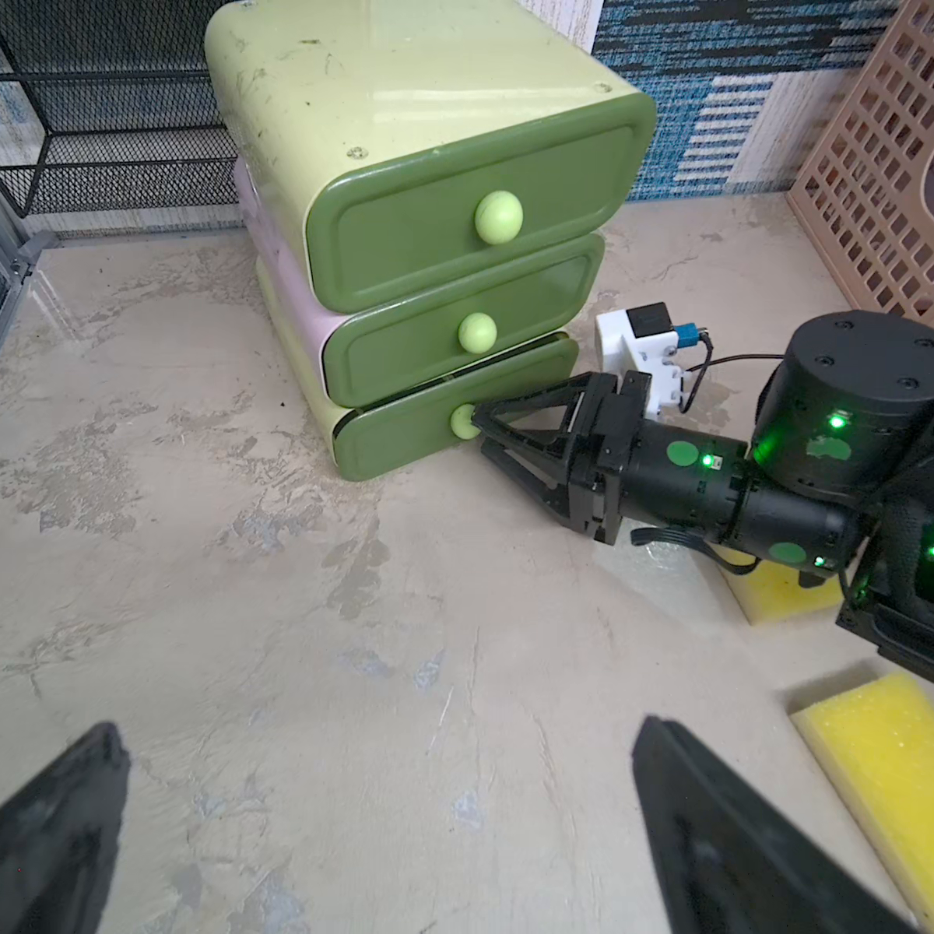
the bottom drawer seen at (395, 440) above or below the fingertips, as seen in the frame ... above
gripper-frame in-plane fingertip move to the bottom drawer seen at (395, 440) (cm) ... 0.4 right and 7.5 down
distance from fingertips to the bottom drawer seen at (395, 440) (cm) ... 29.1
